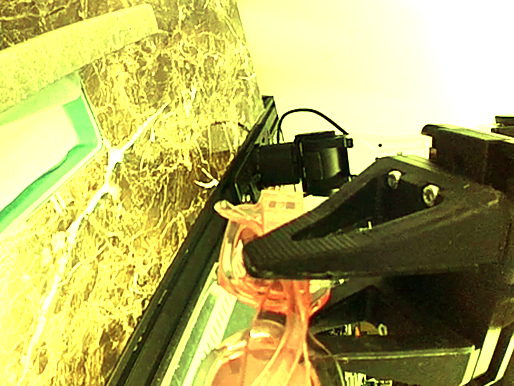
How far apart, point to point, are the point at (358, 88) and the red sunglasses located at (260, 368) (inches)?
26
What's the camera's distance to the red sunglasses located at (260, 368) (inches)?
4
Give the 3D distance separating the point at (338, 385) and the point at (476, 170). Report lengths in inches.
4
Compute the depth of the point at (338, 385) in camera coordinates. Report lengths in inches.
4
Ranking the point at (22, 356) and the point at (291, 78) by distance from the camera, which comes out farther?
point at (291, 78)
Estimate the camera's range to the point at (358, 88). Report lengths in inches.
27
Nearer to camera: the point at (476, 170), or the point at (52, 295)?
point at (476, 170)
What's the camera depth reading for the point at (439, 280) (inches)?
5
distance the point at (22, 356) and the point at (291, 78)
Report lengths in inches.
25
